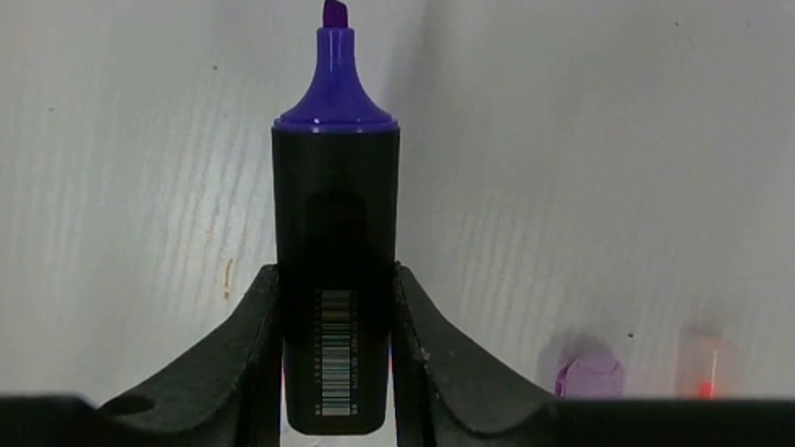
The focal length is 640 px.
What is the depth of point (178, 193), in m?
0.21
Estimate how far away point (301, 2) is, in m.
0.20
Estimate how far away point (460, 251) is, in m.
0.20
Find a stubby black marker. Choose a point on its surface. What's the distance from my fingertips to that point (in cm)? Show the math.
Where the fingertips would meet: pixel (338, 283), depth ≈ 14.9 cm
Stubby black marker: pixel (334, 143), depth ≈ 12.9 cm
Forward = object depth − fingertip depth = 12.9 − 14.9 = -2.0 cm
Right of the fingertips ≈ -0.1 cm
Down from the fingertips ≈ -3.1 cm
Straight-line distance = √(forward² + right² + down²) = √((-2.0)² + (-0.1)² + (-3.1)²) = 3.7 cm
